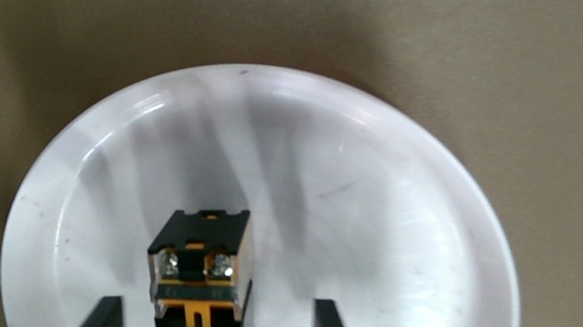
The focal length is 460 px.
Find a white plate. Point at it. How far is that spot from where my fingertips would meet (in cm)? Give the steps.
Where the fingertips would meet: at (221, 320), depth ≈ 16.4 cm
White plate: at (371, 222), depth ≈ 16.5 cm
Ahead = object depth − fingertip depth = 16.5 − 16.4 = 0.1 cm
Right of the fingertips ≈ 5.4 cm
Down from the fingertips ≈ -3.5 cm
Total distance = √(ahead² + right² + down²) = √(0.1² + 5.4² + (-3.5)²) = 6.4 cm
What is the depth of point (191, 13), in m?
0.155
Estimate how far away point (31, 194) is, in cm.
16.4
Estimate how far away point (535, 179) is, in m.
0.157
